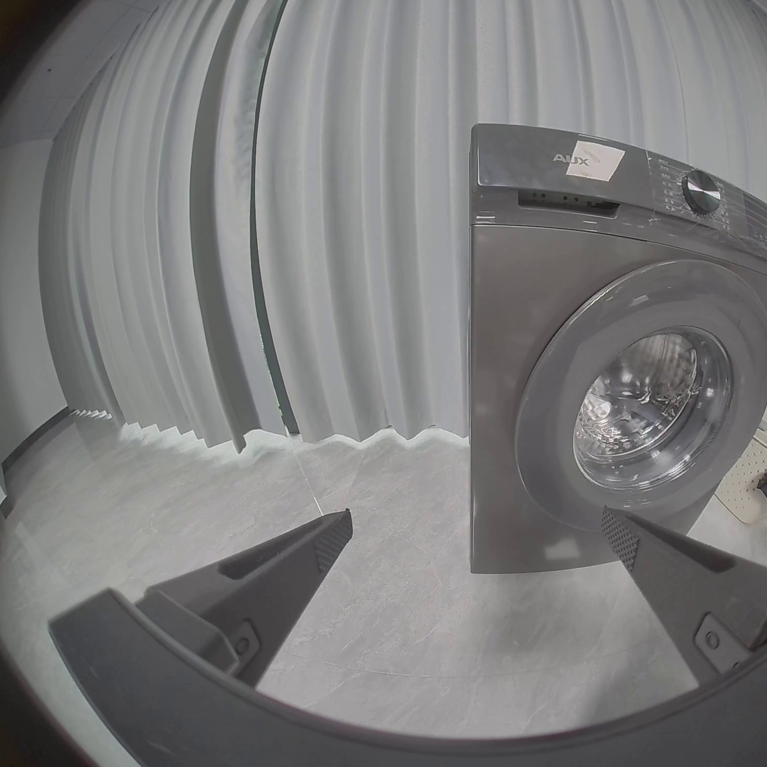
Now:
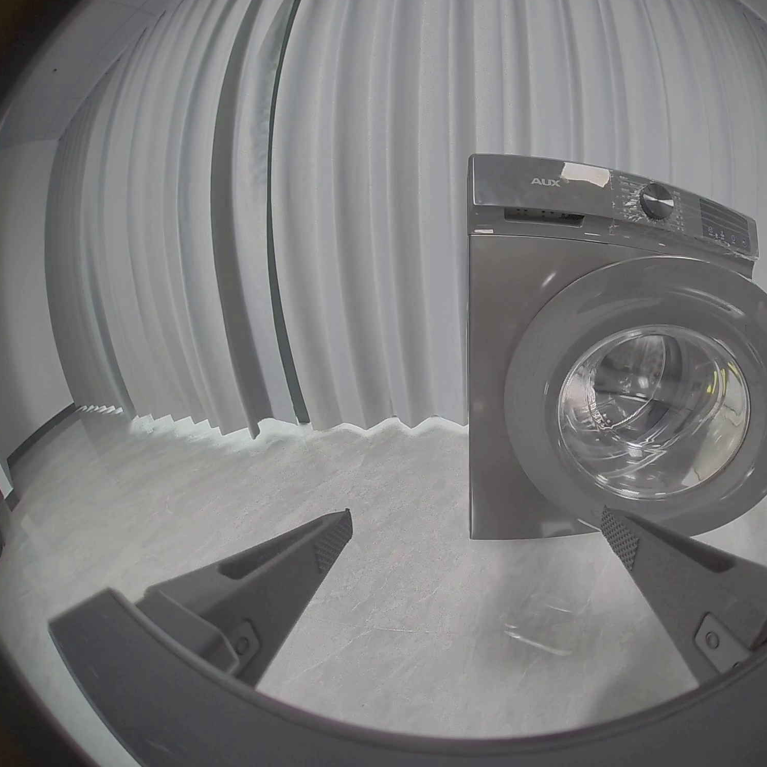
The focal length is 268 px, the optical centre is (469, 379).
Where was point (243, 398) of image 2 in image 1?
[226, 411]
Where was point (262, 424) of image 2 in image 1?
[249, 436]
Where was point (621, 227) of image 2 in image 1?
[662, 221]
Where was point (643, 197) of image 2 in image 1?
[686, 186]
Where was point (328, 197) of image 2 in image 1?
[315, 191]
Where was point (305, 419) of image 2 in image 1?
[294, 430]
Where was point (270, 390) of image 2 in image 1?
[257, 399]
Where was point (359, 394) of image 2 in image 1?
[350, 405]
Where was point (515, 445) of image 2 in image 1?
[526, 483]
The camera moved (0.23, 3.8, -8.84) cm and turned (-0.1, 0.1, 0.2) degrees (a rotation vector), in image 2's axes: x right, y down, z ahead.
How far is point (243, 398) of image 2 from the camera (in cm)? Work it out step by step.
In image 1: (226, 411)
Lens distortion: too large to triangulate
Depth ~ 88.3 cm
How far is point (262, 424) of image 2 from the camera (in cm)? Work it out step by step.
In image 1: (249, 436)
Lens distortion: too large to triangulate
Depth ~ 113.8 cm
